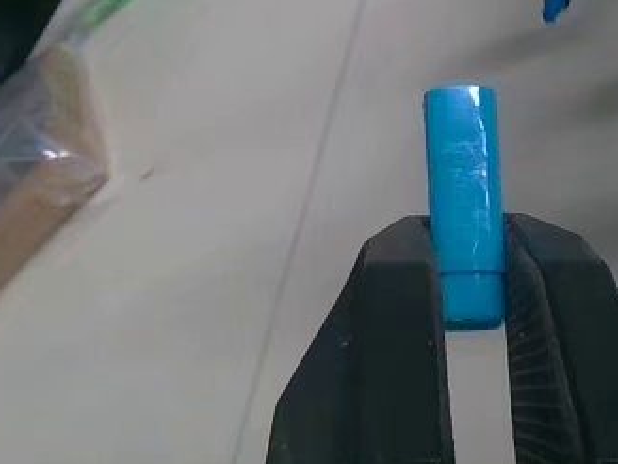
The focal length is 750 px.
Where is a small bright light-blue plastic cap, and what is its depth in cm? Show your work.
Position in the image: (464, 200)
Endpoints: (459, 85), (471, 328)
Apparent span = sqrt((471 - 459)^2 + (328 - 85)^2) = 243 px
Actual span ≈ 3.3 cm
Depth = focal length * actual span / apparent span = 750 * 3.3 / 243 = 10.2 cm
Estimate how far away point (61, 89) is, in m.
0.465
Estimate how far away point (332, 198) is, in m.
0.284
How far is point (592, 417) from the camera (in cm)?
6.3
